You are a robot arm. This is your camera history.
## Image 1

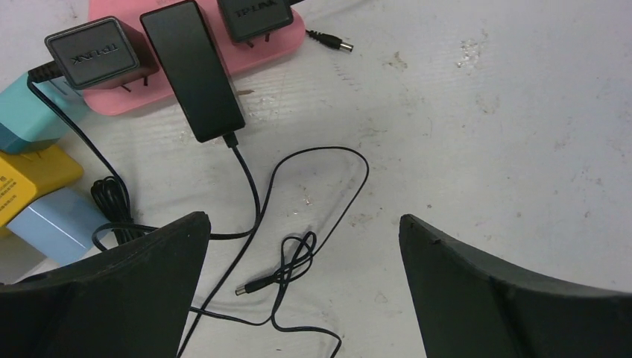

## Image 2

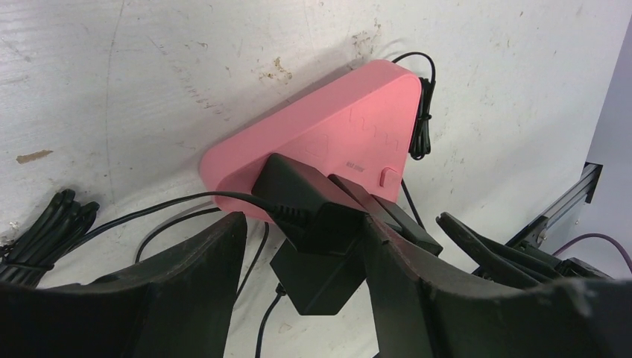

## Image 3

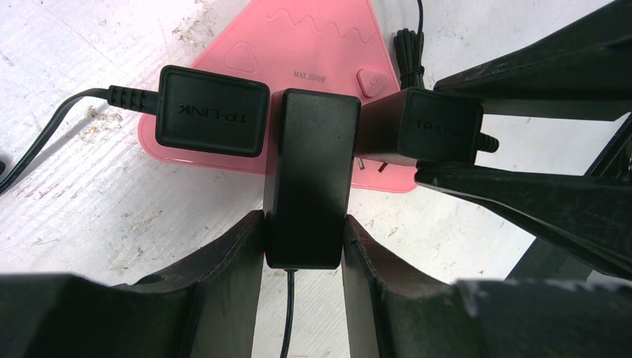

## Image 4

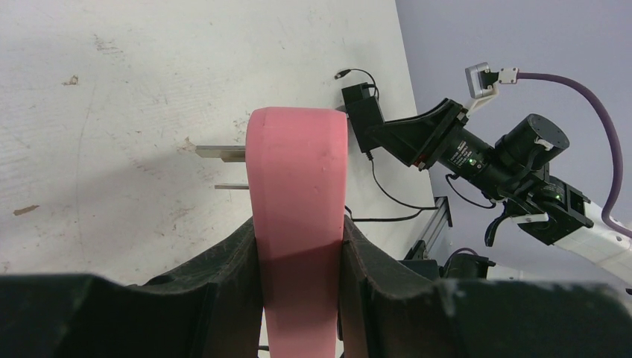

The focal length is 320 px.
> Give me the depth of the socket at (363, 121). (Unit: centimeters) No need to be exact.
about 47 cm
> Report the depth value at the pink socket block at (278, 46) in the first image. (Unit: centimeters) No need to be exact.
about 21 cm
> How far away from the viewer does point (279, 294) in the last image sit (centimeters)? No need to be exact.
about 12 cm
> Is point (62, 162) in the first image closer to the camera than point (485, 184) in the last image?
yes
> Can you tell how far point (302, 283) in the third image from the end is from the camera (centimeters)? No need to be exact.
about 18 cm
